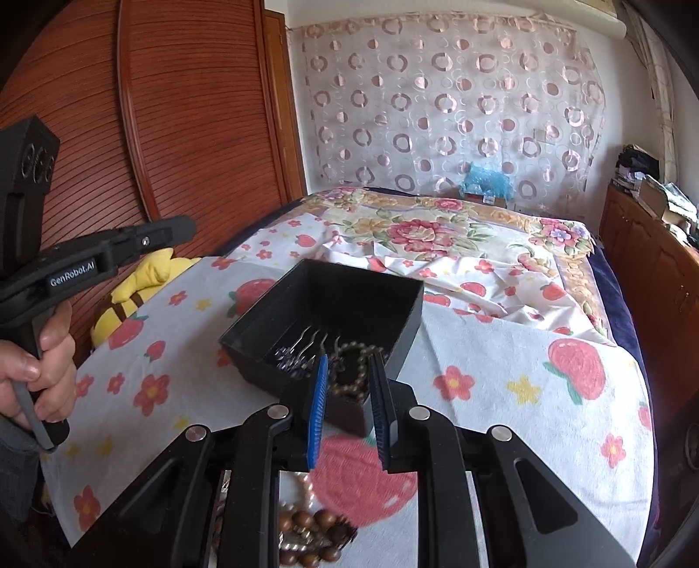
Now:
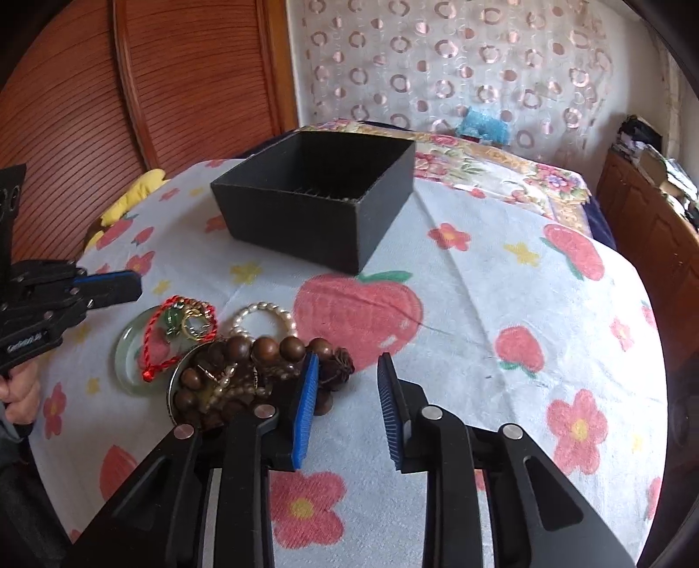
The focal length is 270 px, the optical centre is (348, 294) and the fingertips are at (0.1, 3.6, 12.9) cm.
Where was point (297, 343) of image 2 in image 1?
[307, 515]
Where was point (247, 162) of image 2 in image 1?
[251, 308]
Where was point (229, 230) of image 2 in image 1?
[240, 372]
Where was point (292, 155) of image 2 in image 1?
[298, 286]
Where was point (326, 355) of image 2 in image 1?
[333, 523]
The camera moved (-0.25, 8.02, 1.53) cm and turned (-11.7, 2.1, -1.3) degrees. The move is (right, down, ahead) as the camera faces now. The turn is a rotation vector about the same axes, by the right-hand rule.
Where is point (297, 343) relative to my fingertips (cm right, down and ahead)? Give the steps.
Same point in image 1: (307, 515)
Lens distortion: too large to triangulate
Estimated depth ≈ 12.9 cm
Right of the camera = (x − centre x) × depth ÷ focal length = (297 − 348) × 12.9 ÷ 270 = -2.4 cm
Down from the camera = (y − centre y) × depth ÷ focal length = (343 − 294) × 12.9 ÷ 270 = 2.3 cm
From the fingertips = (right, down, depth) − fingertips = (-2.4, 2.3, 12.9) − (0.1, 3.6, 12.9) = (-2.5, -1.3, 0.0) cm
Would the fingertips close on that exact spot? maybe
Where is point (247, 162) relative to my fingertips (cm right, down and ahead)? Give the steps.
Same point in image 1: (251, 308)
Lens distortion: too large to triangulate
Estimated depth ≈ 20.3 cm
Right of the camera ≈ -8.8 cm
Down from the camera ≈ -11.5 cm
From the fingertips = (right, down, depth) − fingertips = (-8.8, -11.5, 20.3) − (0.1, 3.6, 12.9) = (-8.9, -15.1, 7.4) cm
Would the fingertips close on that exact spot? no
